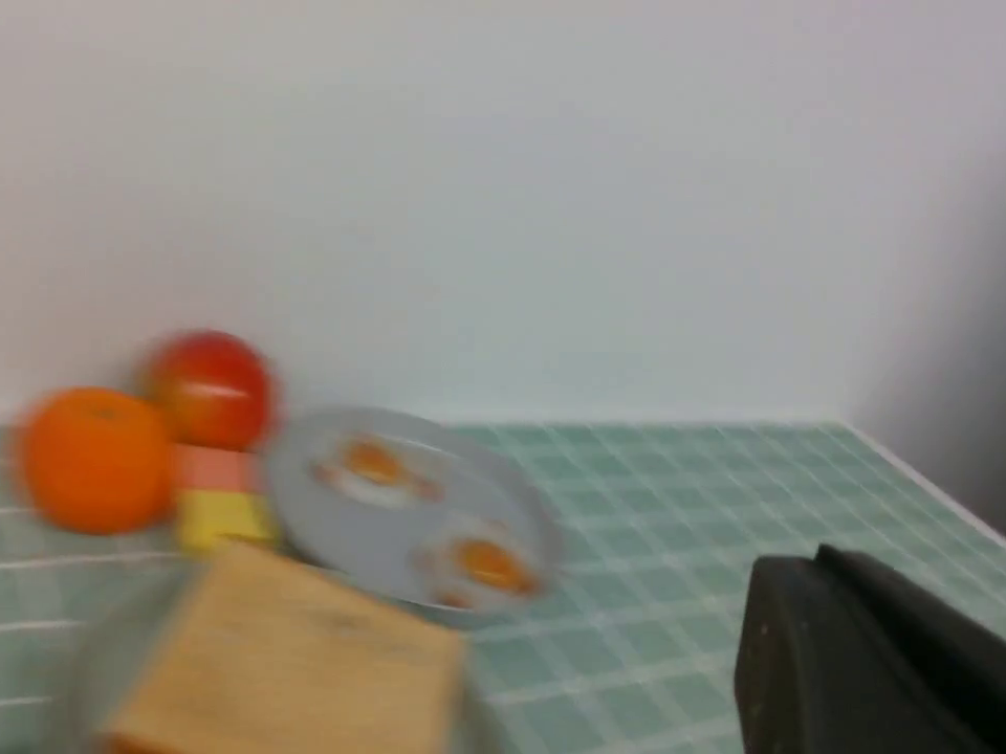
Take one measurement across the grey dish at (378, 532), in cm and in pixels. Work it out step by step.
Actual size ≈ 18.1 cm
Edges: (266, 451), (557, 571)
Apparent size = √((557 − 266)² + (571 − 451)²) = 315 px
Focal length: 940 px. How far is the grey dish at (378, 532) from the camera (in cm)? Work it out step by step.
Distance = focal length × actual size / apparent size = 940 × 18.1 / 315 = 54.0 cm
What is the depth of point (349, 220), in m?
0.549
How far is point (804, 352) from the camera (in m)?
0.819
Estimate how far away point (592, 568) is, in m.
0.589
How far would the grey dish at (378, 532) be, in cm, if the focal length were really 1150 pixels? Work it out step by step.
Distance = focal length × actual size / apparent size = 1150 × 18.1 / 315 = 66.1 cm
